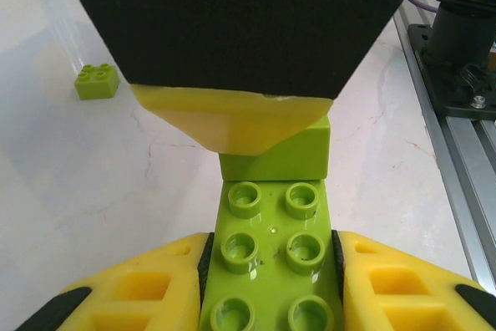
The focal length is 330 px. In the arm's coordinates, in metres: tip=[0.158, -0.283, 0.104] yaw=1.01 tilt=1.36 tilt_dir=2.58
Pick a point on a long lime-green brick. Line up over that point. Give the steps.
Long lime-green brick: at (270, 218)
Spot straight below the gripper: (273, 252)
Gap right in the picture ≈ -0.001 m
Gap up in the picture ≈ 0.003 m
Picture right, in the arm's axes = (cos(yaw), sin(yaw)) = (cos(1.01), sin(1.01)) = (0.532, 0.847)
Picture up, in the arm's axes = (-sin(yaw), cos(yaw)) = (-0.847, 0.532)
Move = gap right × picture right + gap up × picture up = -0.001 × (0.532, 0.847) + 0.003 × (-0.847, 0.532) = (-0.003, 0.001) m
New position = tip + move = (0.158, -0.283) + (-0.003, 0.001) = (0.155, -0.282) m
Length of the move = √((-0.003)² + 0.001²) = 0.003 m
Already lined up (within 0.02 m)? 0.003 < 0.02, so yes
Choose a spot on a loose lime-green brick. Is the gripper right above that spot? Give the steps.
Loose lime-green brick: at (98, 79)
Spot straight below the gripper: (273, 252)
Gap right in the picture ≈ -0.166 m
Gap up in the picture ≈ 0.224 m
Picture right, in the arm's axes = (cos(yaw), sin(yaw)) = (cos(1.01), sin(1.01)) = (0.532, 0.847)
Picture up, in the arm's axes = (-sin(yaw), cos(yaw)) = (-0.847, 0.532)
Move = gap right × picture right + gap up × picture up = -0.166 × (0.532, 0.847) + 0.224 × (-0.847, 0.532) = (-0.278, -0.021) m
New position = tip + move = (0.158, -0.283) + (-0.278, -0.021) = (-0.120, -0.304) m
Length of the move = √((-0.278)² + (-0.021)²) = 0.279 m
Lined up (within 0.02 m)? 0.279 ≥ 0.02, so no
